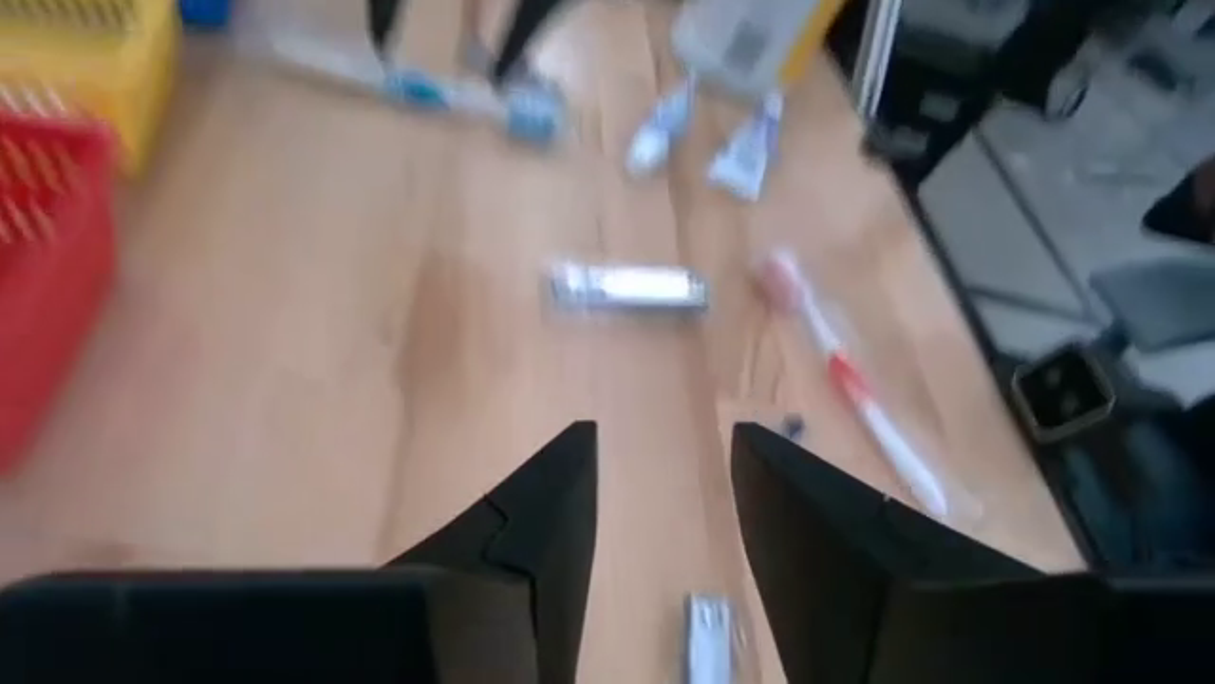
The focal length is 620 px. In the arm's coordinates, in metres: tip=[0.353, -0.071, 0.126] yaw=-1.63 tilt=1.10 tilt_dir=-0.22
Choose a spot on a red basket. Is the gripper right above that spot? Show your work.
Red basket: at (57, 225)
Going straight down, the gripper lands at: (523, 655)
Offset right in the image ≈ -0.159 m
Offset up in the image ≈ 0.084 m
Image right, in the arm's axes = (cos(yaw), sin(yaw)) = (cos(-1.63), sin(-1.63)) = (-0.059, -0.998)
Image up, in the arm's axes = (-sin(yaw), cos(yaw)) = (0.998, -0.059)
Move = offset right * image right + offset up * image up = -0.159 * (-0.059, -0.998) + 0.084 * (0.998, -0.059) = (0.093, 0.154) m
Target = tip + move = (0.353, -0.071) + (0.093, 0.154) = (0.446, 0.083) m
Distance to move = sqrt(0.093^2 + 0.154^2) = 0.180 m
Lined up (within 0.02 m)? 0.180 >= 0.02, so no
